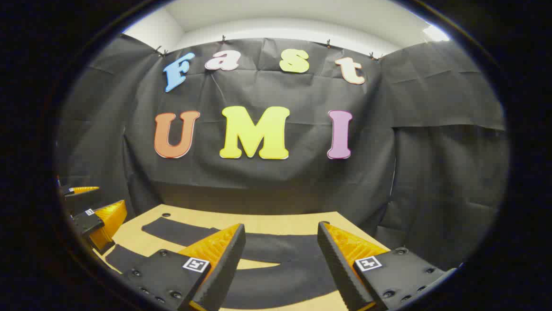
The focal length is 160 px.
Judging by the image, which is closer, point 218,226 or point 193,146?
point 218,226

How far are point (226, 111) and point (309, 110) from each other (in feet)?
1.475

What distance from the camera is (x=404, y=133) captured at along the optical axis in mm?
737

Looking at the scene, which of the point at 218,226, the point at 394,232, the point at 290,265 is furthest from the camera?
the point at 394,232

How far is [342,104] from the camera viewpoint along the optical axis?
2.636 feet

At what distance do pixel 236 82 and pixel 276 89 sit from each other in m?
0.235

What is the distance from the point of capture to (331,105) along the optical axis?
0.803 m

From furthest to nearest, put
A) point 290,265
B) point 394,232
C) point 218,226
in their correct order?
1. point 394,232
2. point 218,226
3. point 290,265

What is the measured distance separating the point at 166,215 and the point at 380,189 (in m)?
1.300

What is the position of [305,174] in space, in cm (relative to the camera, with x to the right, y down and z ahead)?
(15.7, 11.5, 79.0)

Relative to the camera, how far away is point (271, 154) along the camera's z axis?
0.767m

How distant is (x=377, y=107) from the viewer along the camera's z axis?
0.813m

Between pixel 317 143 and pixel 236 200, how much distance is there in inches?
21.84

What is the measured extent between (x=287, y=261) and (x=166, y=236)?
473 mm

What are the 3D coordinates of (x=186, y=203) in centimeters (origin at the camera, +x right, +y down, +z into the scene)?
(-51.7, 30.6, 73.0)

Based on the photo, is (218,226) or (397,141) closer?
(218,226)

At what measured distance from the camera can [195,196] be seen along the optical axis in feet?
2.406

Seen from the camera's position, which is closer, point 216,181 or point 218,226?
point 218,226

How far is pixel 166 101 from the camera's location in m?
0.699

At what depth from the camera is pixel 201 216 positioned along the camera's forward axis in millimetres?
671

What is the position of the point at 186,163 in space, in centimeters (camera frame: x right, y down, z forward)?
(-48.3, 4.1, 72.0)

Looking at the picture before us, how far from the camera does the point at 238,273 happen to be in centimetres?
28.2

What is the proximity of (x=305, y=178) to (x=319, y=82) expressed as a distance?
662 millimetres
